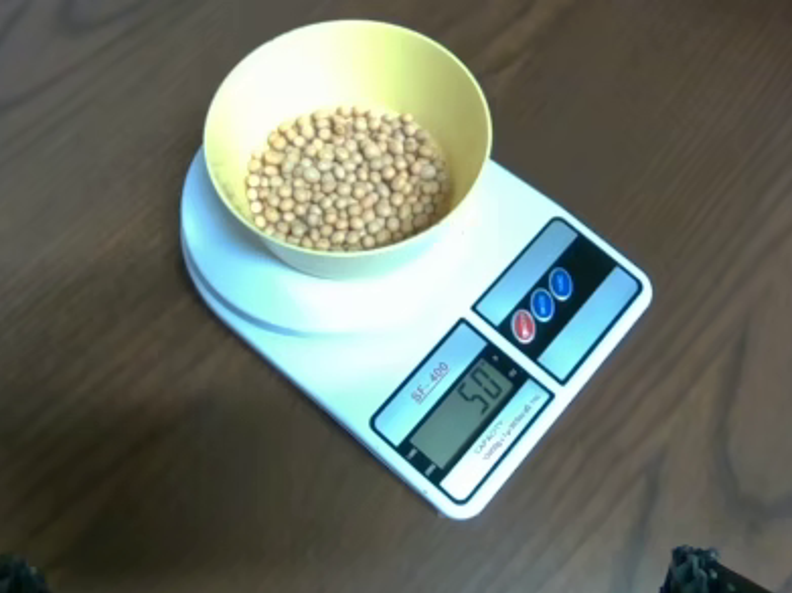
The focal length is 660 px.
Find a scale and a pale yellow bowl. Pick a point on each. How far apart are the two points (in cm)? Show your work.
Scale: at (444, 353), depth ~ 30.0 cm
Pale yellow bowl: at (345, 61), depth ~ 30.3 cm
Gap in the image plane ~ 14.2 cm
Depth gap = 30.3 - 30.0 = 0.3 cm
Total distance = sqrt(gap in the image plane**2 + depth gap**2) = sqrt(14.2**2 + 0.3**2) = 14.2 cm
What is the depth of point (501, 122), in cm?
36.9
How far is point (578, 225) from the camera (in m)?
0.322
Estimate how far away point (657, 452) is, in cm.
30.1
